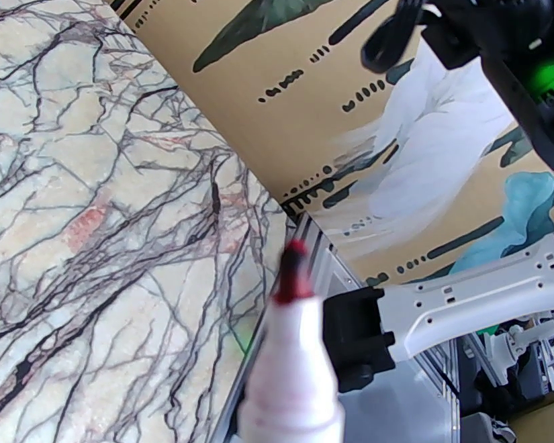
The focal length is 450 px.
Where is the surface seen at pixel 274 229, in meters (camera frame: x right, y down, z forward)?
(-0.004, 0.010, 0.625)

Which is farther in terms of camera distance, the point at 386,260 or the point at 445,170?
the point at 386,260

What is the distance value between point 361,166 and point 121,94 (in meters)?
0.368

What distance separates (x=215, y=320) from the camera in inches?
17.73

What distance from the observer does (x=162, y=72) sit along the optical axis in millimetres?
599

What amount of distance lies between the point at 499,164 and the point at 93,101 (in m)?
0.571

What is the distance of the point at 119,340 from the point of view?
1.144 feet

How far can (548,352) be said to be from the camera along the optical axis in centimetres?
349.0

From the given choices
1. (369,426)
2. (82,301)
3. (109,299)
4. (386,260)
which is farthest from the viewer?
(386,260)

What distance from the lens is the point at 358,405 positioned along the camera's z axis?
57.5cm

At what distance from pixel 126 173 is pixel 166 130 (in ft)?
0.370

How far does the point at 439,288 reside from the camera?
38.6 cm

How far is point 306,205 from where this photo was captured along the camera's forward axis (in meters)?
0.730

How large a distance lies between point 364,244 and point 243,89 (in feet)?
1.048

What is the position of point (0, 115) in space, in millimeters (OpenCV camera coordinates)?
(-258, -103, 348)

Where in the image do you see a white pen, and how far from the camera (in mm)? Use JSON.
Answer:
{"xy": [292, 390], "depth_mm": 56}

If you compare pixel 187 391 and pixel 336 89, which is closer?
pixel 187 391

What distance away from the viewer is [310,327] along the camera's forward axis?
0.060 m
